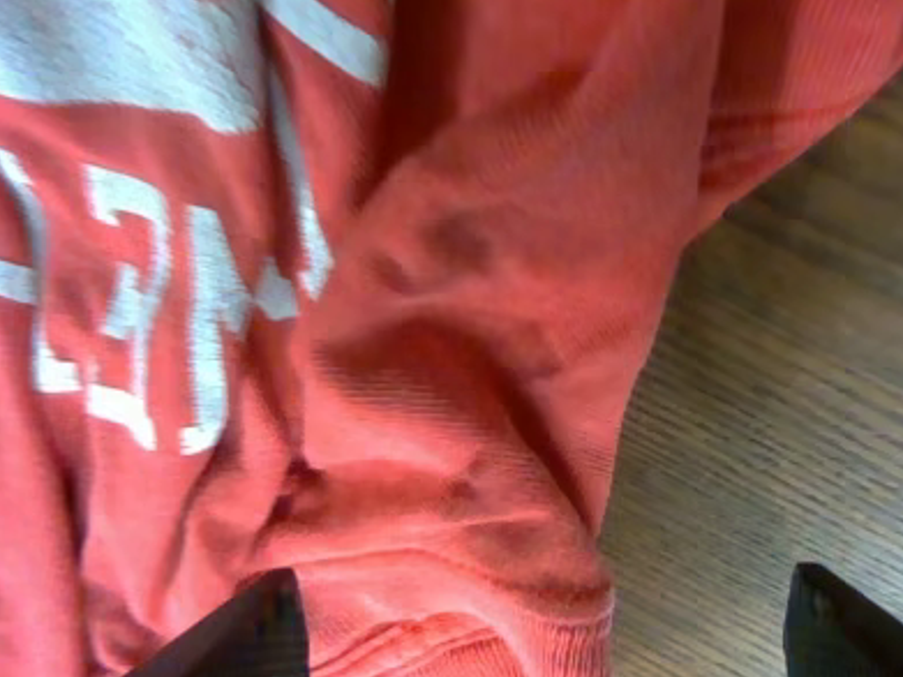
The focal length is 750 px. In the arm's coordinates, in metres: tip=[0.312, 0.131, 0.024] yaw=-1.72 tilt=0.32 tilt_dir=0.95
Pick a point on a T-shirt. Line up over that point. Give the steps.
T-shirt: pixel (269, 181)
Going straight down, the gripper lands at: (566, 562)
Offset right in the image ≈ -0.039 m
Offset up in the image ≈ 0.052 m
Image right, in the arm's axes = (cos(yaw), sin(yaw)) = (cos(-1.72), sin(-1.72)) = (-0.149, -0.989)
Image up, in the arm's axes = (-sin(yaw), cos(yaw)) = (0.989, -0.149)
Move = offset right · image right + offset up · image up = -0.039 · (-0.149, -0.989) + 0.052 · (0.989, -0.149) = (0.057, 0.031) m
Goal = tip + move = (0.312, 0.131) + (0.057, 0.031) = (0.369, 0.162) m
Distance to move = √(0.057² + 0.031²) = 0.065 m
Lined up before moving (within 0.02 m)? 0.065 ≥ 0.02, so no
